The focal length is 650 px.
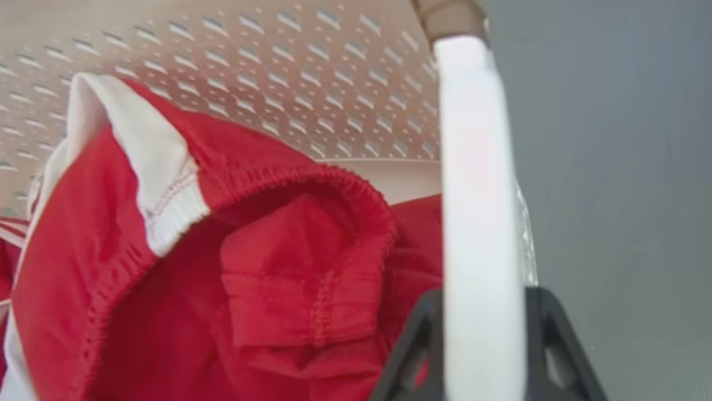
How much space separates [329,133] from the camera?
23.1cm

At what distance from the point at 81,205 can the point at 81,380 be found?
0.186ft

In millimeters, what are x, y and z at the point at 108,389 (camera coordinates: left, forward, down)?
(73, 201, 57)

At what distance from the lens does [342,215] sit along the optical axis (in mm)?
208

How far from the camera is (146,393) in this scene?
20.7 centimetres

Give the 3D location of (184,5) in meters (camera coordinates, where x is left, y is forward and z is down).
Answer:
(0.045, 0.187, -0.052)

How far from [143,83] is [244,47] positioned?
0.144ft

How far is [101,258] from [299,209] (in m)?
0.063

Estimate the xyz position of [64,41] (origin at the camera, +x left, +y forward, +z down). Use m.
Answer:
(0.085, 0.212, -0.047)

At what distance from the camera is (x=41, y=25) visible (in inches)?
8.12

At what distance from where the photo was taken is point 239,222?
0.204 meters

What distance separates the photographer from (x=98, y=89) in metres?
0.218

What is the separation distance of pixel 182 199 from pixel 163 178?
11 mm

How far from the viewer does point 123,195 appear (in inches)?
8.51

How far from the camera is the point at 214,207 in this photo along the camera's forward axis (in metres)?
0.198

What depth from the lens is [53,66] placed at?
223 mm
